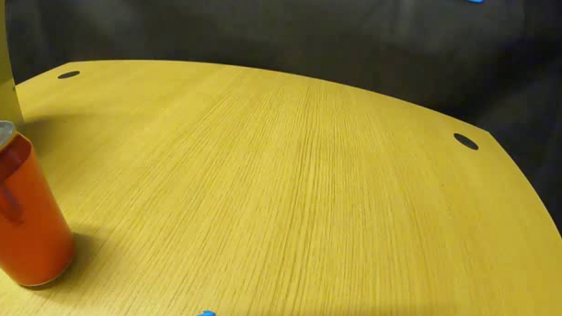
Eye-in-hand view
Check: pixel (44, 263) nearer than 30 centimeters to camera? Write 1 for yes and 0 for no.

1

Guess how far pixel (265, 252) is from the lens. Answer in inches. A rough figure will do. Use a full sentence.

The z-distance from the camera to pixel (265, 252) is 7 inches.

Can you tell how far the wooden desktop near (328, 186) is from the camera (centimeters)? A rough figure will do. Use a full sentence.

From the viewpoint of this photo, the wooden desktop near (328, 186) is 27 centimeters away.

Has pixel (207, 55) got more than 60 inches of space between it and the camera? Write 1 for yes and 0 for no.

0

